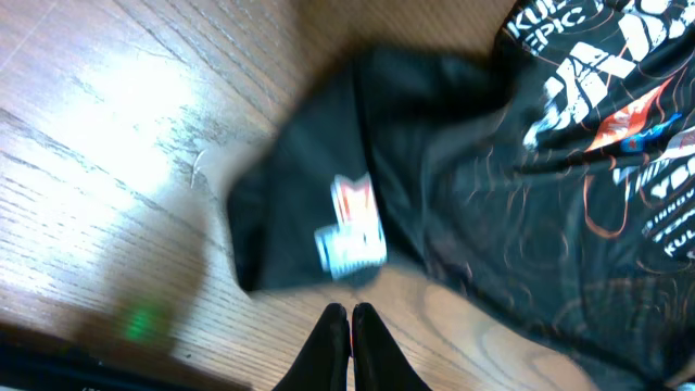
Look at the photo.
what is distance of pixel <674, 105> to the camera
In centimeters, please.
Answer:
I'd estimate 25.4 centimeters.
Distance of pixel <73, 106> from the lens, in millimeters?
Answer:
Estimated at 165 millimeters.
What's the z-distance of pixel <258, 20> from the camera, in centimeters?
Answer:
I'd say 16.8 centimeters.
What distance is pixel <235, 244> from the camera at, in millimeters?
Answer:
221 millimeters or so.
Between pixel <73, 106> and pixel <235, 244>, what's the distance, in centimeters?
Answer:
Around 10.9 centimeters.
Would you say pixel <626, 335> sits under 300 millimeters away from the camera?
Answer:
no
